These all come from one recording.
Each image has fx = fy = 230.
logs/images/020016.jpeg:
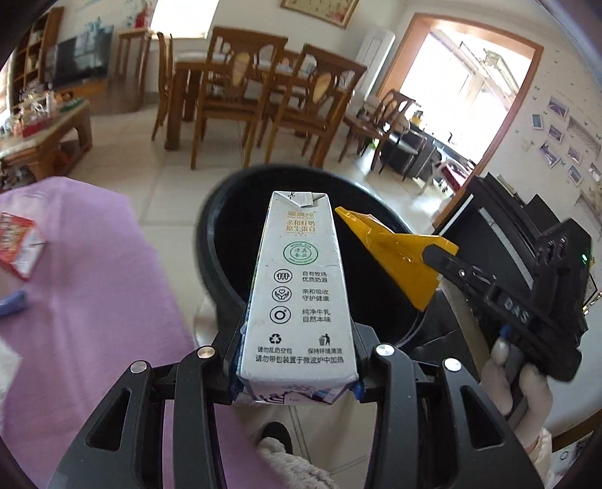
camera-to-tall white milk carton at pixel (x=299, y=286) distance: 0.09 m.
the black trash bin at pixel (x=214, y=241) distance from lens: 0.17 m.
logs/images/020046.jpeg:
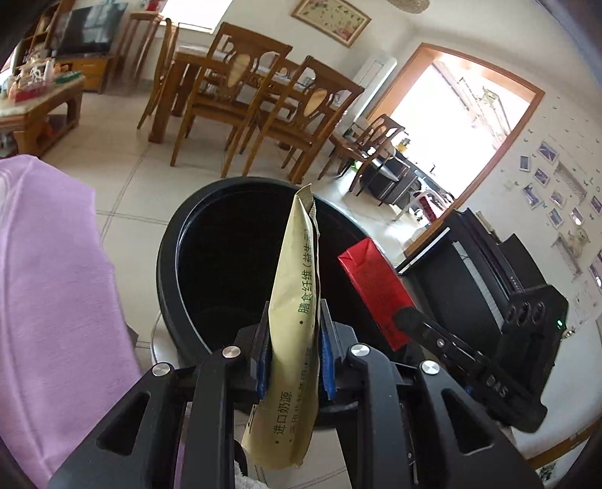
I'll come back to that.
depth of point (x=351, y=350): 0.08 m.
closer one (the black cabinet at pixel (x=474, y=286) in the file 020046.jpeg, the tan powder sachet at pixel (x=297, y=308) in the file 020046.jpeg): The tan powder sachet.
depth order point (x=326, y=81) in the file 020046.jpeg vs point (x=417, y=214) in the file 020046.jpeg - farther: Point (x=417, y=214) in the file 020046.jpeg.
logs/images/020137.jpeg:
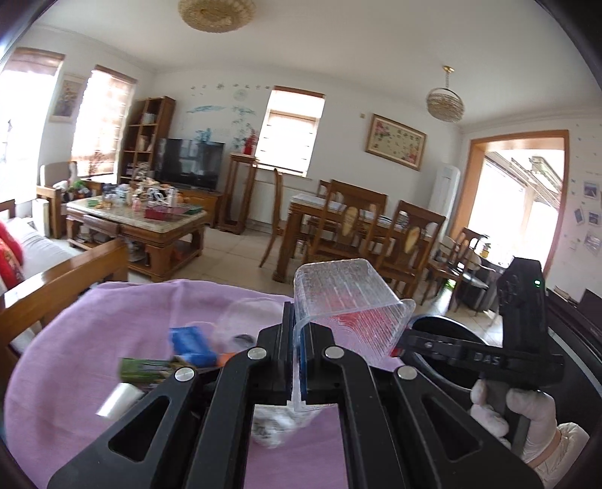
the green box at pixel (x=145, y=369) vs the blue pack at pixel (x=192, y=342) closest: The green box.
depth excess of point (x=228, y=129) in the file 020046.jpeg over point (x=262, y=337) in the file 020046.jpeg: 2.08 m.
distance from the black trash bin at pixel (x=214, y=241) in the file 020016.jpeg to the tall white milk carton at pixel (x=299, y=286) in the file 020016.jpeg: 0.11 m.
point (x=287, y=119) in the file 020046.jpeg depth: 1.62 m.
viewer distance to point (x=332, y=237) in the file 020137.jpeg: 1.89 m.
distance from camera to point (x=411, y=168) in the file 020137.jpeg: 3.36 m.
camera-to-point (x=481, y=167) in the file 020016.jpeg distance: 1.61 m.
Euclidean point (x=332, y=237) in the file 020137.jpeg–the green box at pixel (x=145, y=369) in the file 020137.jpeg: 1.78 m.
